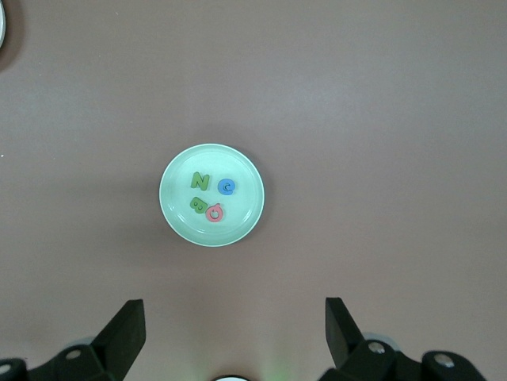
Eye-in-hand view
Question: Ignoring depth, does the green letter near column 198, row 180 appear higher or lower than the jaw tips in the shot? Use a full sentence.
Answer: In the shot, the green letter near column 198, row 180 appears higher than the jaw tips.

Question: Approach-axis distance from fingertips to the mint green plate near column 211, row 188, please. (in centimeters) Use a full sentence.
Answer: Depth-wise, along the approach, the mint green plate near column 211, row 188 lies in front of the fingers by 43.9 cm.

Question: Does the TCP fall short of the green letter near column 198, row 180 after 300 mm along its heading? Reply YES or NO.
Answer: YES

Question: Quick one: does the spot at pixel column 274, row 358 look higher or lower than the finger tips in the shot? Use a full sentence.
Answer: In the shot, the spot at pixel column 274, row 358 appears lower than the finger tips.

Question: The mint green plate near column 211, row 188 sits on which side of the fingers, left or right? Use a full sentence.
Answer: The mint green plate near column 211, row 188 is positioned to the gripper's left.

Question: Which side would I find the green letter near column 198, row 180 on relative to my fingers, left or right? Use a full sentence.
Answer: With respect to the fingers, the green letter near column 198, row 180 is located on the left.

